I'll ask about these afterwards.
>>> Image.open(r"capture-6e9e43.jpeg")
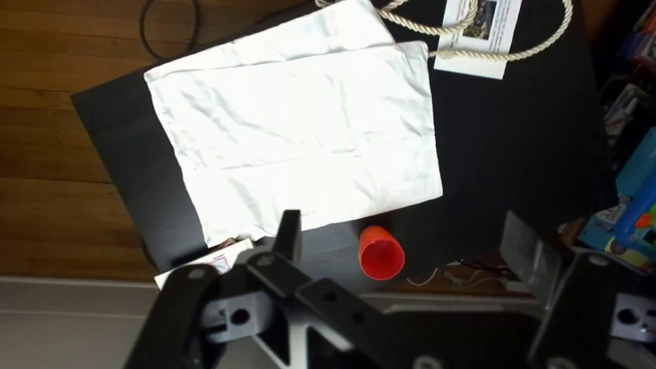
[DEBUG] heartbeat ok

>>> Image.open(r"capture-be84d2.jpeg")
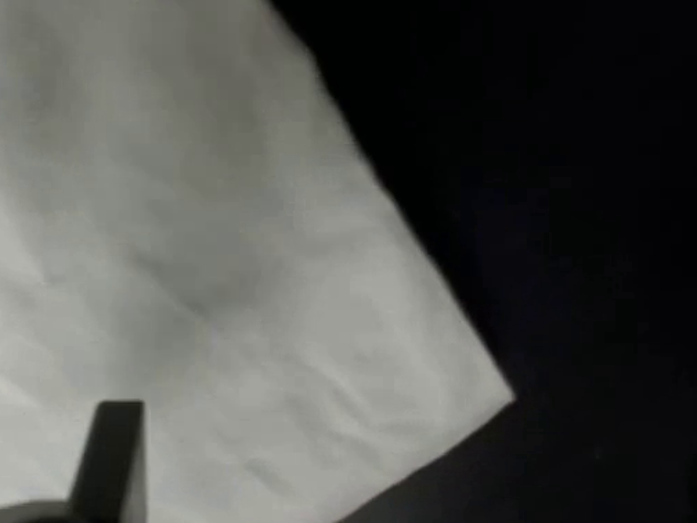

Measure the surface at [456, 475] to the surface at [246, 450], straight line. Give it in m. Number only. 0.041
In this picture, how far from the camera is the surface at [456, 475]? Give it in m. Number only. 0.196
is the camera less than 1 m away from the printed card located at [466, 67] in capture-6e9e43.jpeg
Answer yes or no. yes
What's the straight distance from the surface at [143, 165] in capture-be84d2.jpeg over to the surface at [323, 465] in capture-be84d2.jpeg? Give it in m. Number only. 0.066
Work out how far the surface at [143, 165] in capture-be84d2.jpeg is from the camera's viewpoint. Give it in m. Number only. 0.165
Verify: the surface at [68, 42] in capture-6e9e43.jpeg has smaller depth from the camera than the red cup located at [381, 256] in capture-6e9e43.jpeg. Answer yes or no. no
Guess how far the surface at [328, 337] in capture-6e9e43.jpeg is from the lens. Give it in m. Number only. 0.083
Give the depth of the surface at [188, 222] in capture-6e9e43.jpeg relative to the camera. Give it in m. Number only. 0.719
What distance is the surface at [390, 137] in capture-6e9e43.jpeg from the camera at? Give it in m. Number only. 0.681
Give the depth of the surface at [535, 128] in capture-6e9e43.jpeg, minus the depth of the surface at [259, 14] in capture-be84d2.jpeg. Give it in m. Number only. 0.530
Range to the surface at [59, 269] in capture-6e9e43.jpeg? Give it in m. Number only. 1.261
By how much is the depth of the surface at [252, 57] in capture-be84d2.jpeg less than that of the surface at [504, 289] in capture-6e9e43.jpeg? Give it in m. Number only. 1.154
